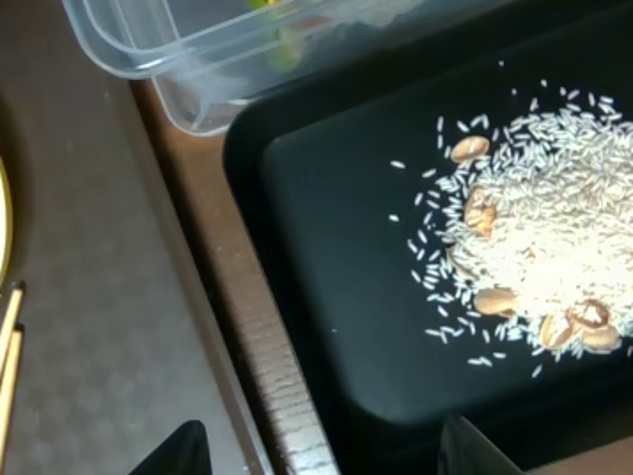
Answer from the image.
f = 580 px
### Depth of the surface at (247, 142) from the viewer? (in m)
0.267 meters.

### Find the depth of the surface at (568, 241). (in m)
0.268 meters.

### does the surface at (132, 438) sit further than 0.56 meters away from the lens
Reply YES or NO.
NO.

